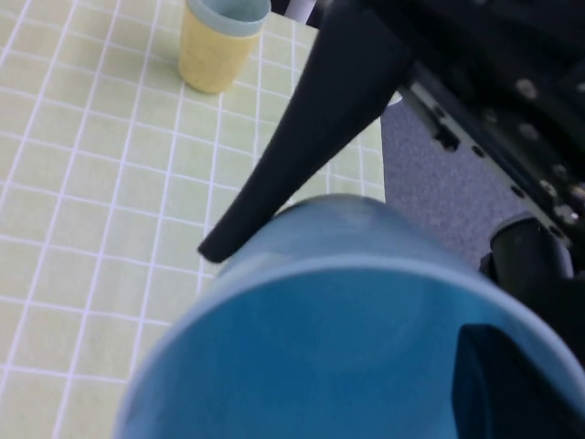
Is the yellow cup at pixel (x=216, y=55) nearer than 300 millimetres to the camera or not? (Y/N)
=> N.
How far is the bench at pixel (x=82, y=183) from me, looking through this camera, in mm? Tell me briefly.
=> Somewhere near 495 millimetres.
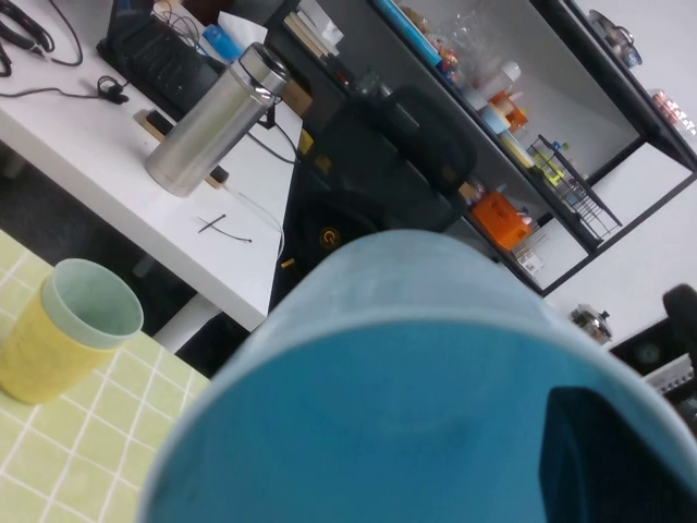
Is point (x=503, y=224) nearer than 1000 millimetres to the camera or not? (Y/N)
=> N.
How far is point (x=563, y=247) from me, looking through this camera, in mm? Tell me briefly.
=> Somewhere near 2751 millimetres.
